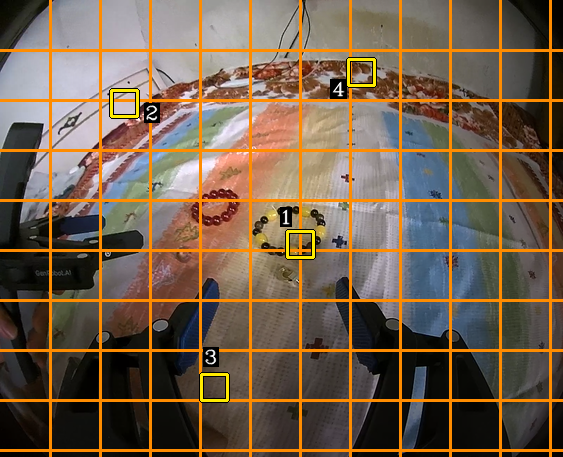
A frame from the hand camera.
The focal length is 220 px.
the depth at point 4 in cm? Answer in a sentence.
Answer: Point 4 lies at roughly 61.6 centimetres from the camera.
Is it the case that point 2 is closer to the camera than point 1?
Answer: no
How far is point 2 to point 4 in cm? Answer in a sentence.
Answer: Point 4 lies at a distance from point 2 of about 109.4 centimetres.
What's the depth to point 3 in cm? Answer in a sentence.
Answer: Measured from the camera, point 3 is 14.4 centimetres away.
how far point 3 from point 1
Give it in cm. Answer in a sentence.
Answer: Going straight from point 3 to point 1 covers 17.1 centimetres.
